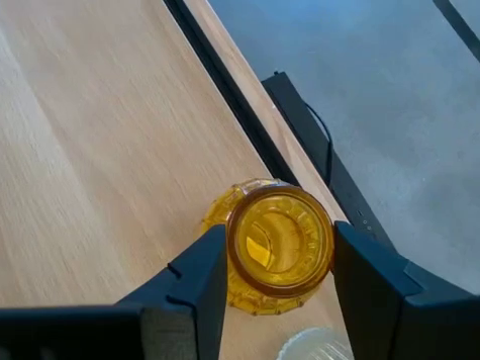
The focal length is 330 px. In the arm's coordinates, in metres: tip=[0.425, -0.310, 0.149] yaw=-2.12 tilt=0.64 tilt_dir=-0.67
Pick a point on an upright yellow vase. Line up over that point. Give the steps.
Upright yellow vase: at (274, 248)
Where the gripper would land: (280, 238)
Offset right in the image ~ -0.002 m
Offset up in the image ~ -0.002 m
Image right, in the arm's axes = (cos(yaw), sin(yaw)) = (cos(-2.12), sin(-2.12)) = (-0.522, -0.853)
Image up, in the arm's axes = (-sin(yaw), cos(yaw)) = (0.853, -0.522)
Move = offset right * image right + offset up * image up = -0.002 * (-0.522, -0.853) + (-0.002) * (0.853, -0.522) = (-0.001, 0.003) m
New position = tip + move = (0.425, -0.310) + (-0.001, 0.003) = (0.424, -0.307) m
Length of the move = sqrt((-0.001)**2 + 0.003**2) = 0.003 m
Lined up already (within 0.02 m)? 0.003 < 0.02, so yes
